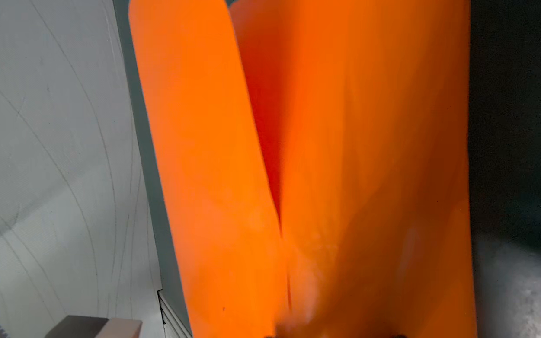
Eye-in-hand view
When point [303, 74] and point [60, 156] are compared by distance to the camera, the closer is point [303, 74].
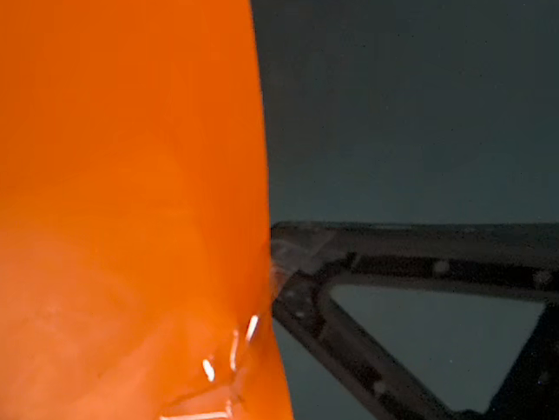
When point [352, 170] and point [32, 0] are compared by distance to the camera, the closer is point [32, 0].
